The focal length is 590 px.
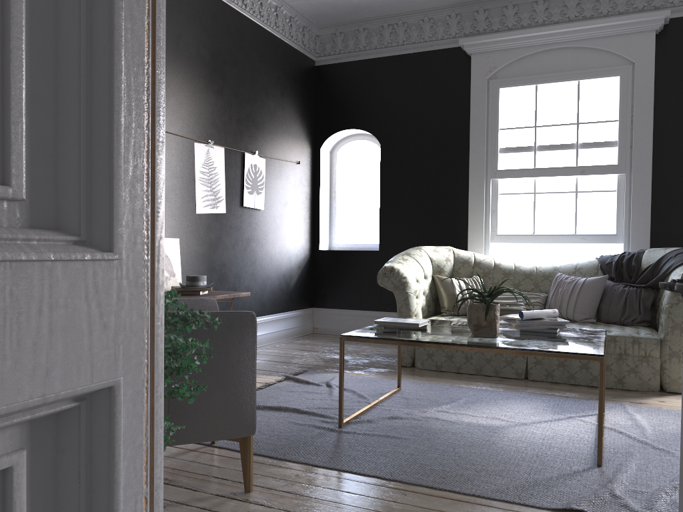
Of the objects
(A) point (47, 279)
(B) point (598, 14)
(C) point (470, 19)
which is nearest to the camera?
(A) point (47, 279)

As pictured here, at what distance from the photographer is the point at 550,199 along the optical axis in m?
6.46

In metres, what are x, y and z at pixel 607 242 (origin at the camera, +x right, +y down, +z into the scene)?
(2.79, -0.27, 6.20)

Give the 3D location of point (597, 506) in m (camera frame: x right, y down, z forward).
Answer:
(1.07, 1.00, 2.48)

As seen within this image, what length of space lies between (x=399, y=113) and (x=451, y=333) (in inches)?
166

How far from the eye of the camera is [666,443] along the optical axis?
333 cm

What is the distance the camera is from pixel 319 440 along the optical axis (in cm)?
330

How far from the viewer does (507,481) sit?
2.74 metres

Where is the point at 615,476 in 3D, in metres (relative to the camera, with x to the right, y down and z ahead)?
(1.29, 0.98, 2.79)

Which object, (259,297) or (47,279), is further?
(259,297)

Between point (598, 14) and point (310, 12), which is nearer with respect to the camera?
point (598, 14)

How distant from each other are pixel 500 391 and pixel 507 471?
1701 mm

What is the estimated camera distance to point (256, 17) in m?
6.34

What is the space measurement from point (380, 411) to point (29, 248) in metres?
3.46

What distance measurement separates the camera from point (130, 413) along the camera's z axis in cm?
80

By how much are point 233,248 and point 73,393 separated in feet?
17.9

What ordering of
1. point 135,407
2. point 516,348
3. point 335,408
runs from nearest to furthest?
point 135,407
point 516,348
point 335,408

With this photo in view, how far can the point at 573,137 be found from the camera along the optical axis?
248 inches

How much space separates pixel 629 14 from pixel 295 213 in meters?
4.19

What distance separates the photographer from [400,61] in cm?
717

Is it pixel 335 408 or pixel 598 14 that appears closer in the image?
pixel 335 408

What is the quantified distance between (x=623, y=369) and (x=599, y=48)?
344cm

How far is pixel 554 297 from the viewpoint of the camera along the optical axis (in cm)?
558
